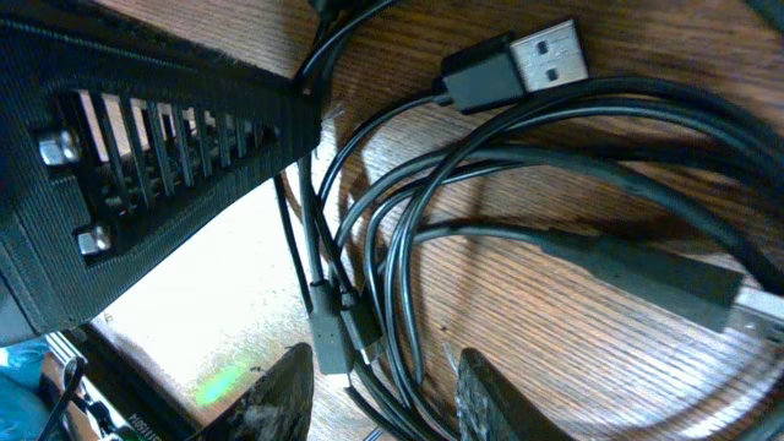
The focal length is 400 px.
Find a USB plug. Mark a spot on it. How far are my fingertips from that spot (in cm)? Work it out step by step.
Where the fingertips would meet: pixel (387, 365), depth ~ 9.5 cm
USB plug: pixel (505, 67), depth ~ 8.6 cm
Ahead = object depth - fingertip depth = 8.6 - 9.5 = -0.9 cm
Right of the fingertips ~ 2.5 cm
Down from the fingertips ~ -6.8 cm
Distance = sqrt(ahead**2 + right**2 + down**2) = sqrt((-0.9)**2 + 2.5**2 + (-6.8)**2) = 7.3 cm
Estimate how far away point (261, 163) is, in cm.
11.2
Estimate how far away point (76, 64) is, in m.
0.071
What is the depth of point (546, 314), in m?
0.109
